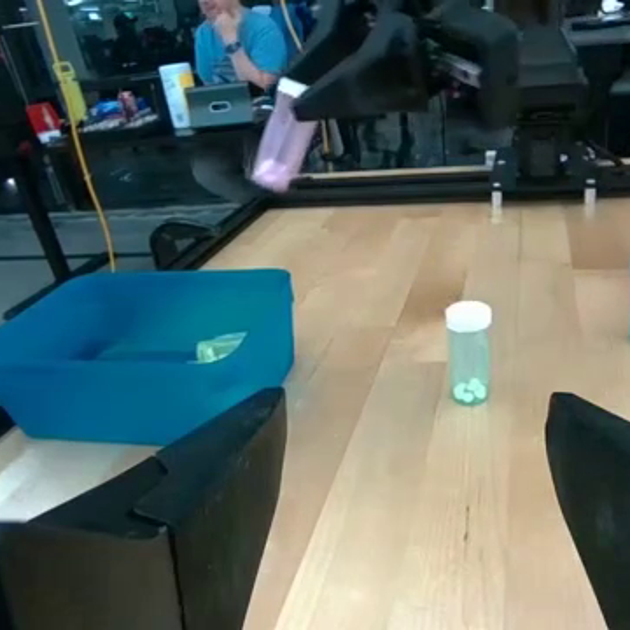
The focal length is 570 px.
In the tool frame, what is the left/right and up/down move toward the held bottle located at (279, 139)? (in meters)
Move the gripper 0.06 meters left and 0.04 meters up.
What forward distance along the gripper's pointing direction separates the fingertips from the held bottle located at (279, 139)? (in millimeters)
Roughly 250 millimeters ahead of the tips.
